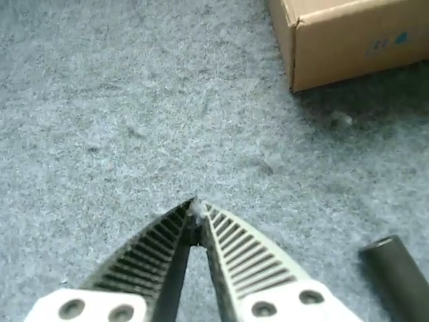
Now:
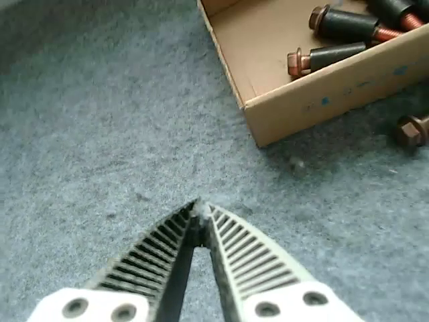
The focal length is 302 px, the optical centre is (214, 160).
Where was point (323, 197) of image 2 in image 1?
[368, 167]
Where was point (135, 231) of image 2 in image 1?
[120, 172]
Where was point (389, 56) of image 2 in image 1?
out of view
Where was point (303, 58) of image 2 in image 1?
out of view
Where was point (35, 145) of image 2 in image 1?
[10, 52]
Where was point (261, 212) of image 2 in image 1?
[283, 173]
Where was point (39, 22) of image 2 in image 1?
out of view
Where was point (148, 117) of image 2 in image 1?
[154, 35]
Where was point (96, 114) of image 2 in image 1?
[88, 23]
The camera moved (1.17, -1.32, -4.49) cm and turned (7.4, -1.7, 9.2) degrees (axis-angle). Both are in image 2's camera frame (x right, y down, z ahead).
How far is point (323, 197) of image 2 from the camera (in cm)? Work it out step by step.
Match in image 1: (368, 167)
Lens distortion: small
Corrected for the turn = (368, 167) rotated by (-7.4, 1.7, -9.2) degrees = (383, 180)
Parallax in x = 383 - 323 = 60 px
Pixels from centre = 383 - 214 = 169 px
Depth = (focal length · move right - pixels from centre · move ahead) / parallax = (302 · 1.17 - 169 · (-4.49)) / 60 = (353.34 - (-758.81)) / 60 = 1112.15 / 60 = 18.5 cm
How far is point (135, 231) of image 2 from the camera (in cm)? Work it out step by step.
Match in image 1: (120, 172)
Lens distortion: small
Corrected for the turn = (120, 172) rotated by (-7.4, 1.7, -9.2) degrees = (135, 225)
Parallax in y = 225 - 231 = -6 px, too small to triangulate
Depth by eye ≈ 22.4 cm
